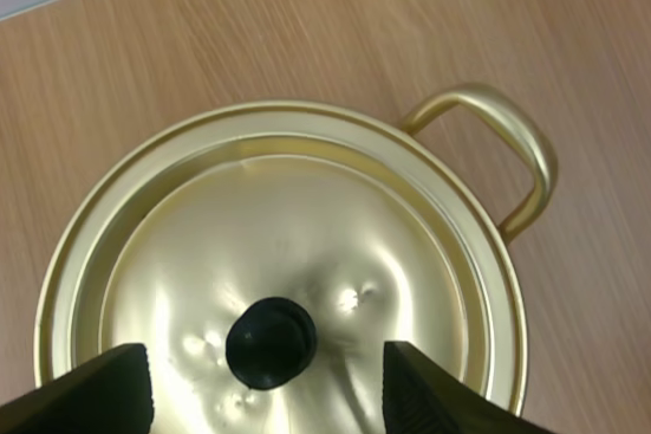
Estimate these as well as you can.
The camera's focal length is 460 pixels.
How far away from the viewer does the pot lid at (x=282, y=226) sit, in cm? Around 17.0 centimetres.
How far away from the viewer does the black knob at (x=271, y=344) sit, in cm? Around 13.9 centimetres.
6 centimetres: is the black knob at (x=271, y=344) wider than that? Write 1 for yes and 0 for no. 0
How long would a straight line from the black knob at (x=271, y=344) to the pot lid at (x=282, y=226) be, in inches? 1.9 inches
